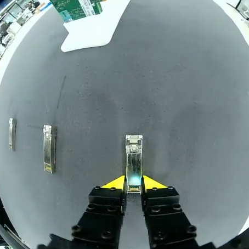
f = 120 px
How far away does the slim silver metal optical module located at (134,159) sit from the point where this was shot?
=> 10 centimetres
